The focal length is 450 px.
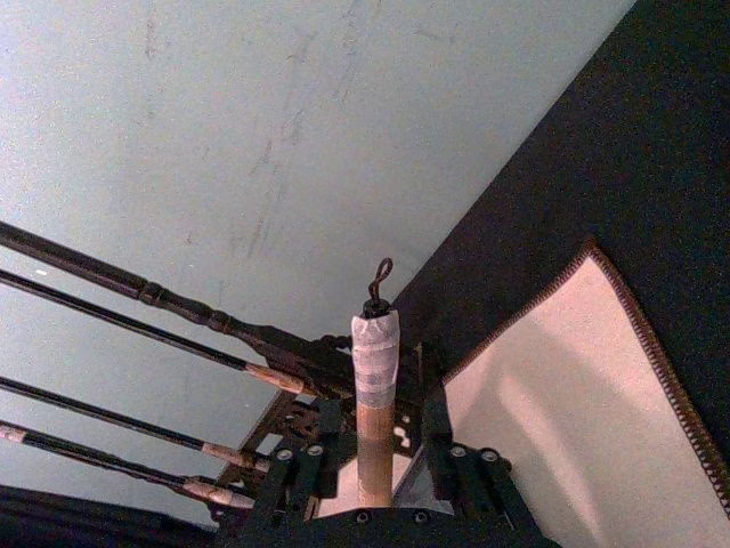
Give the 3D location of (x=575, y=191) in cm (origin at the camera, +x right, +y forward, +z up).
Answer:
(12.9, 27.1, 5.0)

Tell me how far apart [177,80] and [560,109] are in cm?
29.0

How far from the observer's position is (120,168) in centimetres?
40.3

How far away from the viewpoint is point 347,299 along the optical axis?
0.497 meters

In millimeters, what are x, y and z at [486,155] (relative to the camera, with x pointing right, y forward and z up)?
(103, 373, 99)

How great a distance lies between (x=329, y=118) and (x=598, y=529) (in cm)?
31.5

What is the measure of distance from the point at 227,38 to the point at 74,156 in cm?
18.7

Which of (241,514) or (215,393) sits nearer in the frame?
(241,514)

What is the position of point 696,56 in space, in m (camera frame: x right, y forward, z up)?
(0.167, 0.223, 0.109)

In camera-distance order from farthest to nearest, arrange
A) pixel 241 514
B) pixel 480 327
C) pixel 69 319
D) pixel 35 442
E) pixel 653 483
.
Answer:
pixel 69 319 → pixel 241 514 → pixel 35 442 → pixel 480 327 → pixel 653 483

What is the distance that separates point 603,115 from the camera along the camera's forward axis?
0.893ft

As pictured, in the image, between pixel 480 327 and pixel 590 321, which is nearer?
pixel 590 321

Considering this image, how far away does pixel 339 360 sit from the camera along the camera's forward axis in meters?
0.286

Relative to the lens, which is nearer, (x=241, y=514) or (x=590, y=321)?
(x=590, y=321)

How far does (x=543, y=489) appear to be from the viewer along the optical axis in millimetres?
204

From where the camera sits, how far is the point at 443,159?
37.7cm

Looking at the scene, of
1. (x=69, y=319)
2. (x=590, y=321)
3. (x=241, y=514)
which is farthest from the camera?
(x=69, y=319)

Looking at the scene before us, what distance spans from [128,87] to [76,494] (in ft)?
3.053

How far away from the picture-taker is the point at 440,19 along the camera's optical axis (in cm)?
30.8

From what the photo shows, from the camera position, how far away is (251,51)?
33.0cm

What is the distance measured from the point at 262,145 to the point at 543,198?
0.748 feet

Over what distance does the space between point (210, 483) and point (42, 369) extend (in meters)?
0.385

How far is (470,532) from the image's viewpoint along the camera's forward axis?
93 mm
